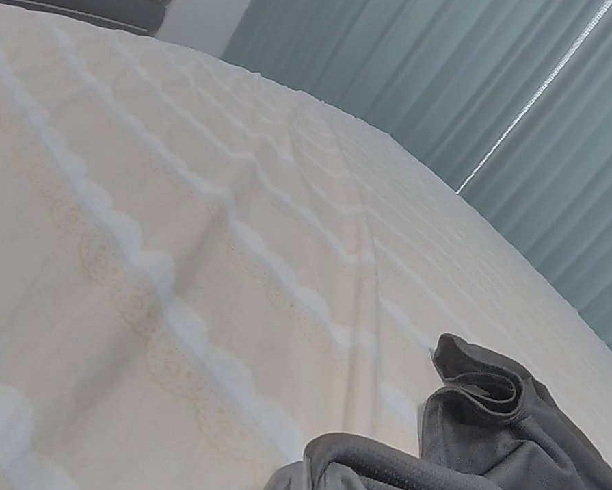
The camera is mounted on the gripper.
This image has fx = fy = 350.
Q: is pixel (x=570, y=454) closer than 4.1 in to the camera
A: No
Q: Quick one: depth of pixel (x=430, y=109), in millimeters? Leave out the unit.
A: 1541
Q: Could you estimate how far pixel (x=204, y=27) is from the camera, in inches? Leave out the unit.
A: 74.9
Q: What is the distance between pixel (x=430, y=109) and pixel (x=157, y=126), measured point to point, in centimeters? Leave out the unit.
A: 154.5
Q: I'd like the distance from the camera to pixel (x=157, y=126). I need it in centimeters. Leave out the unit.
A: 26.1
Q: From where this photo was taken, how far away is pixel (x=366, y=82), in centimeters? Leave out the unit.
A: 167.7
